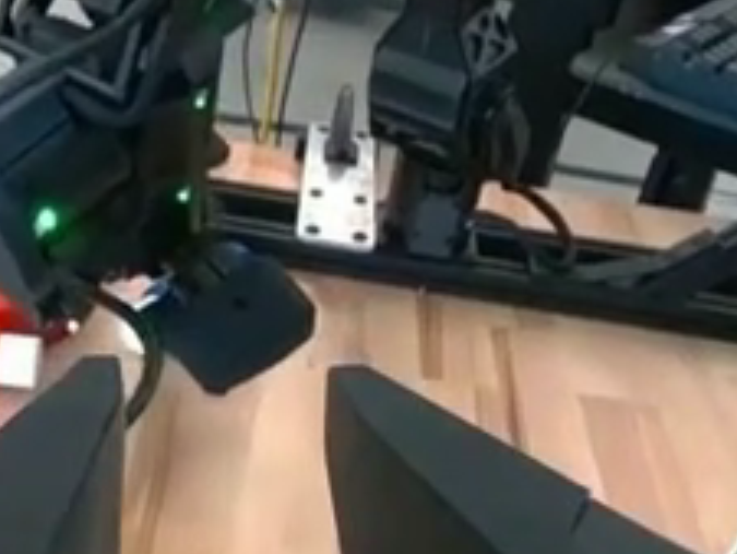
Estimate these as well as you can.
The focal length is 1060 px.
1. Compared with the point at (529,267), is the point at (4,83) closer to the camera?
yes
2. When you look at this photo, can you tell me which of the two, the point at (142,395) or the point at (597,552), is positioned farther away from the camera that took it? Reply in plain English.
It would be the point at (142,395).
3. Please tell me the depth of the point at (689,506) as seen from the camera. No need to be exact. Reply in plain English.
About 575 millimetres.
4. The point at (57,293) nearer to the lens than the point at (302,283)?
yes
